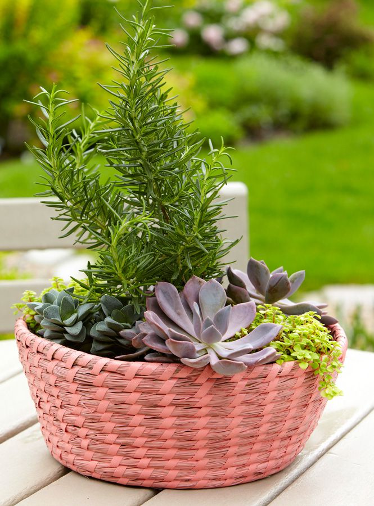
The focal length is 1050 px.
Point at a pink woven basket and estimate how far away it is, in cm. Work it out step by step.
Position in the image: (168, 416)
Edges: (35, 405), (314, 427)
Apparent size = √((314 − 35)² + (427 − 405)²) = 280 px
Actual size ≈ 30.6 cm
Distance = focal length × actual size / apparent size = 1050 × 30.6 / 280 = 114.8 cm
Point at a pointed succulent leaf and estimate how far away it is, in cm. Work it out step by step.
Position in the image: (172, 305)
Edges: (158, 283), (190, 333)
Apparent size = √((190 − 158)² + (333 − 283)²) = 59 px
Actual size ≈ 6.6 cm
Distance = focal length × actual size / apparent size = 1050 × 6.6 / 59 = 117.5 cm
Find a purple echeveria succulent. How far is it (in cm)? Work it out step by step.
Position in the image: (203, 329)
Edges: (145, 313), (275, 351)
Apparent size = √((275 − 145)² + (351 − 313)²) = 135 px
Actual size ≈ 14.6 cm
Distance = focal length × actual size / apparent size = 1050 × 14.6 / 135 = 113.6 cm
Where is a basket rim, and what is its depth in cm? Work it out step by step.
Position in the image: (149, 367)
Edges: (17, 338), (343, 358)
Apparent size = √((343 − 17)² + (358 − 338)²) = 327 px
Actual size ≈ 35.7 cm
Distance = focal length × actual size / apparent size = 1050 × 35.7 / 327 = 114.6 cm
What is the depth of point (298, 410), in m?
1.169
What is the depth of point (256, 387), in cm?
112.1
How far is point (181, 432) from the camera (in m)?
1.130
